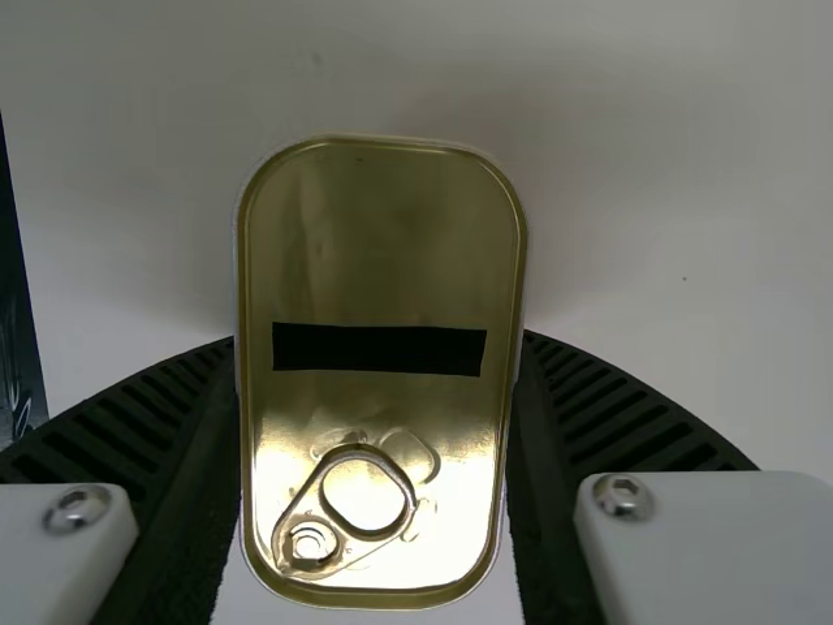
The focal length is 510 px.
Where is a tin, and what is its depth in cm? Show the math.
Position in the image: (379, 261)
Edge pixels: (237, 372), (515, 375)
Apparent size = sqrt((515 - 237)^2 + (375 - 372)^2) = 278 px
True size: about 5.8 cm
Distance from the camera = focal length * true size / apparent size = 510 * 5.8 / 278 = 10.6 cm
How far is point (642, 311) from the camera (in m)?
0.154
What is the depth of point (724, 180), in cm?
14.6
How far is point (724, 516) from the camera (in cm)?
5.9
